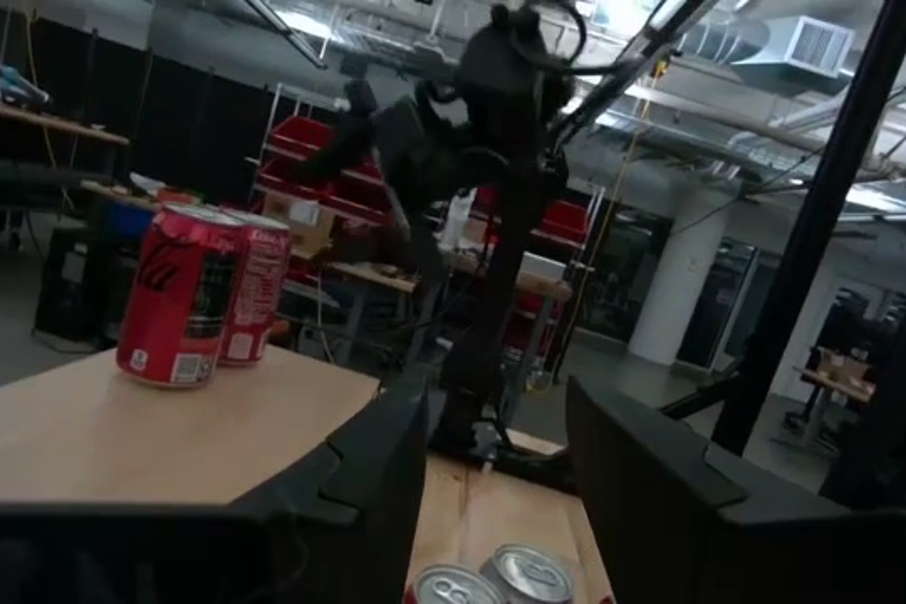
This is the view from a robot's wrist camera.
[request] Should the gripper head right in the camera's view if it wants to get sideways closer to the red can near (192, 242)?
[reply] No.
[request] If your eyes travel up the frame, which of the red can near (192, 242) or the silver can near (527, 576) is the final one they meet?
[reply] The red can.
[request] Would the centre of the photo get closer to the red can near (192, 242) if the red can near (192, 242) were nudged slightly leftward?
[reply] No.
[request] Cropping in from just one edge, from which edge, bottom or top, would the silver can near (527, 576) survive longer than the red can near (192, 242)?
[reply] Top.
